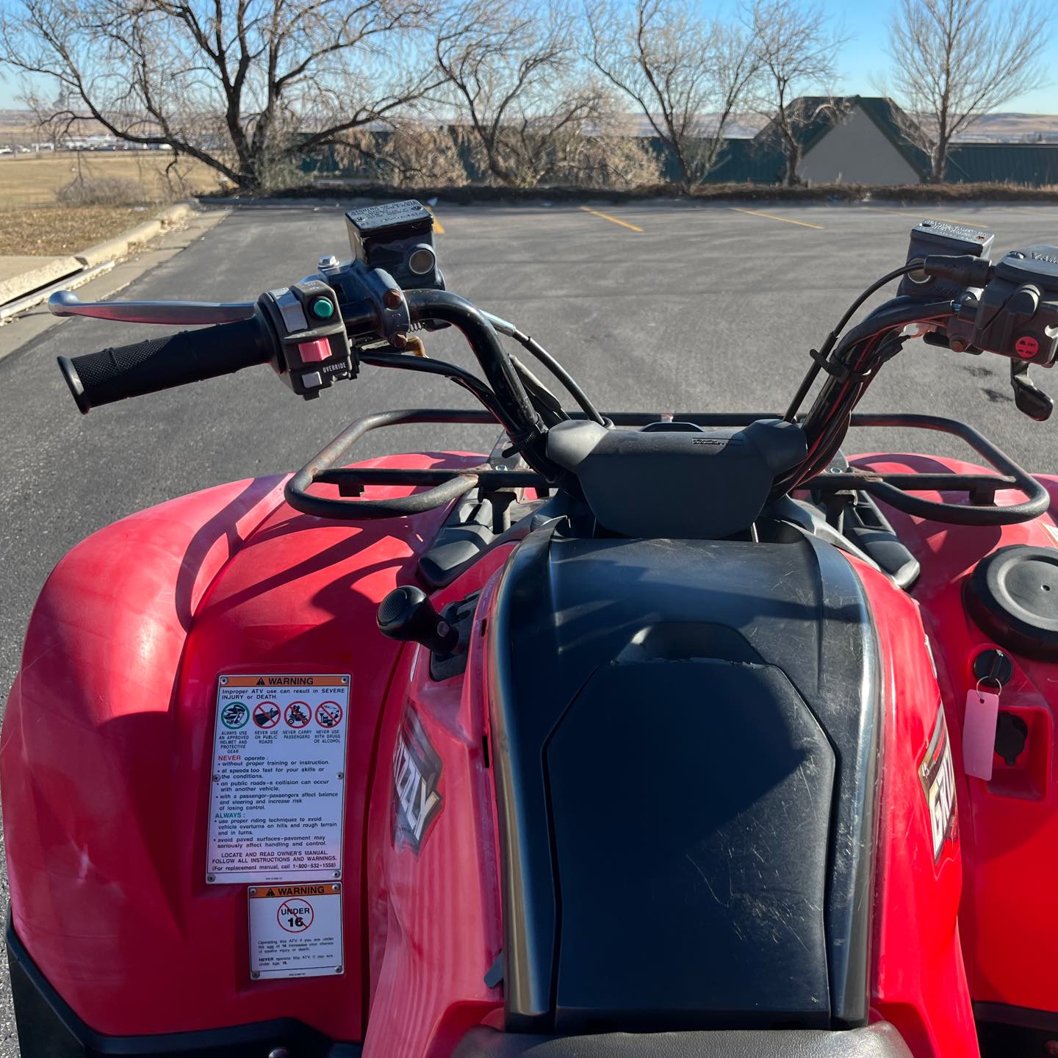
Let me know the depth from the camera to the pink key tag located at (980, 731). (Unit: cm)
~88.7cm
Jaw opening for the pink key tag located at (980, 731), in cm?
~2.0cm
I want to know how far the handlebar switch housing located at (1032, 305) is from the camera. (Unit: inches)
~32.0in
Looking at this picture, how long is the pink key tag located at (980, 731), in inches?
~2.2in
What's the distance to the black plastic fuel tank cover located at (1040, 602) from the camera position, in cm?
~95.0cm
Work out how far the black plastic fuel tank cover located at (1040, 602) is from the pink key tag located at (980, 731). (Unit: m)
~0.113m
